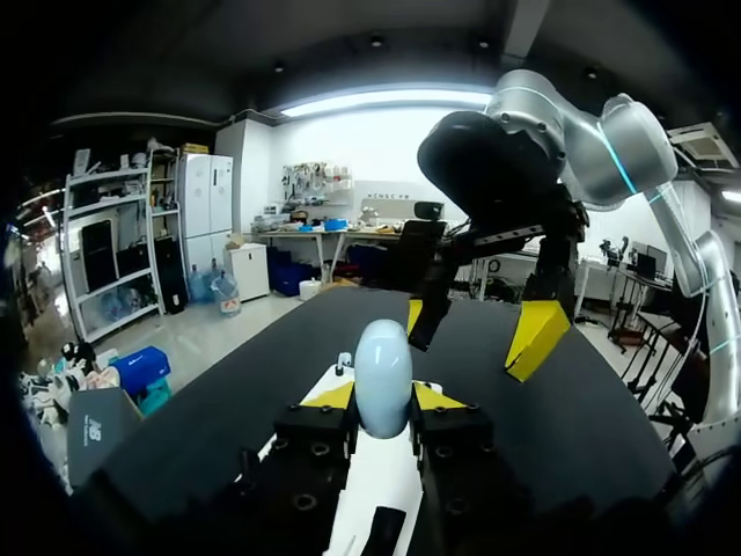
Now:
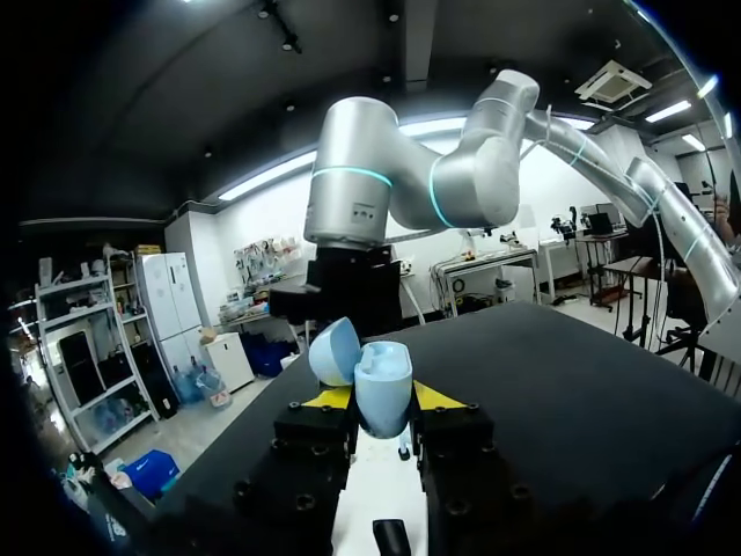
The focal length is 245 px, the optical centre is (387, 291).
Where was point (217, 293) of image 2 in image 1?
[255, 203]
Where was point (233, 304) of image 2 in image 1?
[268, 216]
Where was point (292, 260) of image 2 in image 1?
[340, 188]
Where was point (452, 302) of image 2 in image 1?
[482, 280]
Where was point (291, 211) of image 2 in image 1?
[354, 141]
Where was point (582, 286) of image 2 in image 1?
[607, 316]
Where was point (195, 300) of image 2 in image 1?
[231, 205]
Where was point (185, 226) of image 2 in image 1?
[239, 132]
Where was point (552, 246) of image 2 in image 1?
[594, 265]
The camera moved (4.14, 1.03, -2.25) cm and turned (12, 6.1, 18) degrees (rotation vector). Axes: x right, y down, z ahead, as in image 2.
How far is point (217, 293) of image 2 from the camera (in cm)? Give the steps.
Same point in image 1: (255, 203)
Lens distortion: too large to triangulate
Depth by eye: about 304.6 cm
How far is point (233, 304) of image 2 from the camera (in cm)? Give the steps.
Same point in image 1: (268, 216)
Lens distortion: too large to triangulate
Depth by eye: about 294.9 cm
